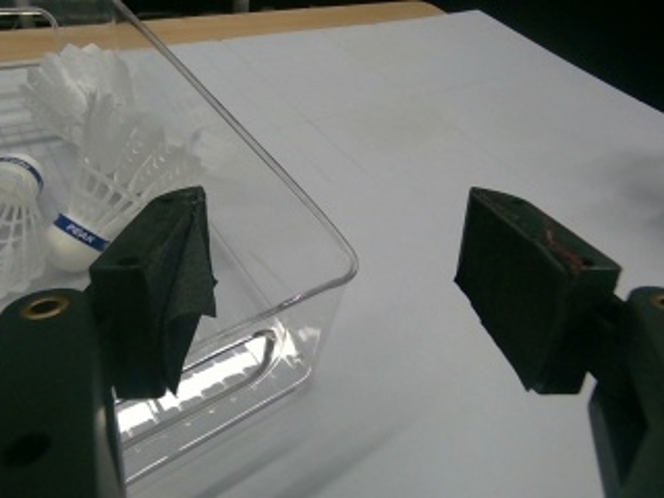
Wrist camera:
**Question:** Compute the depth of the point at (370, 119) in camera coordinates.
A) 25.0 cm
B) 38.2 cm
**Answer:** B)

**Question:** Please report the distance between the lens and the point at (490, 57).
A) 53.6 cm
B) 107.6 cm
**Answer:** A)

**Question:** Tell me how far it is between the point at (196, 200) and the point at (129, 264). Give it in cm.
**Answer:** 2.9 cm

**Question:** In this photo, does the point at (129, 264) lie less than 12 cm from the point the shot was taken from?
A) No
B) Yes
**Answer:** B)

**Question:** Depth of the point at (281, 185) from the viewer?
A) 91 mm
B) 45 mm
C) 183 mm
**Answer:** C)

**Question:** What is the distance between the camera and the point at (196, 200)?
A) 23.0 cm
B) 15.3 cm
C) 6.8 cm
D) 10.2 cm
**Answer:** D)

